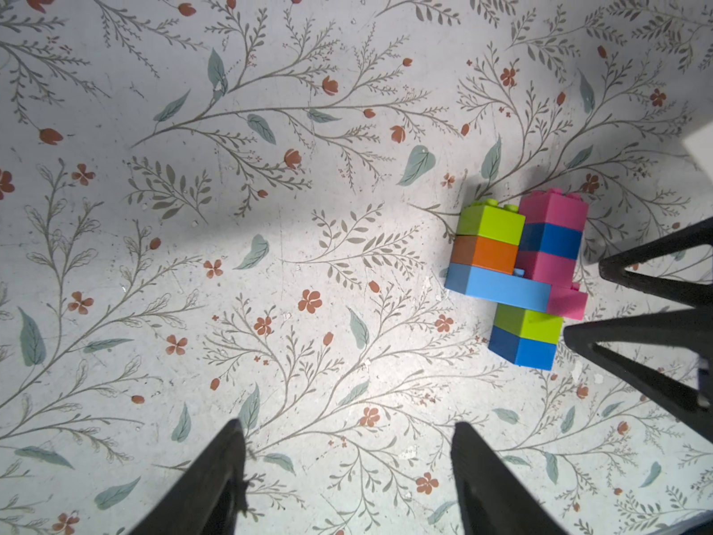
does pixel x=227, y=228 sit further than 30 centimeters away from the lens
nope
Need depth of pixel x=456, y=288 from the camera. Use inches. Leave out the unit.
8
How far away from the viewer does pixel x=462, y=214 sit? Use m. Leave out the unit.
0.22
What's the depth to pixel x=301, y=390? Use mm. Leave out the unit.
219
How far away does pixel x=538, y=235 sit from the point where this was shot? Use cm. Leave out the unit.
21
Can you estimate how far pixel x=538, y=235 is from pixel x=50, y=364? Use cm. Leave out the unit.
33
